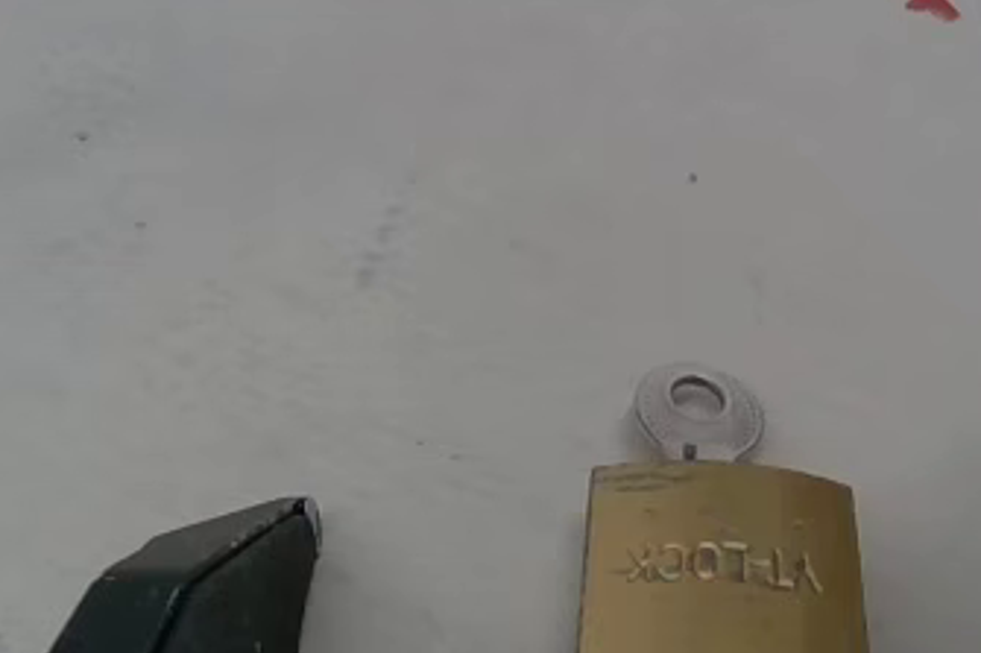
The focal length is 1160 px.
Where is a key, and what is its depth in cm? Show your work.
Position in the image: (689, 411)
Edge pixels: (633, 409), (762, 415)
Span in the image = √((762 - 633)² + (415 - 409)²) = 129 px
Actual span ≈ 1.3 cm
Distance from the camera = focal length × actual span / span in the image = 1160 × 1.3 / 129 = 11.7 cm
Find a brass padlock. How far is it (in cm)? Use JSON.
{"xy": [721, 601], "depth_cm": 8.9}
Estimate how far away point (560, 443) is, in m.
0.113
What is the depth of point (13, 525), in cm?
10.3
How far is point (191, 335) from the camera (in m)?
0.118
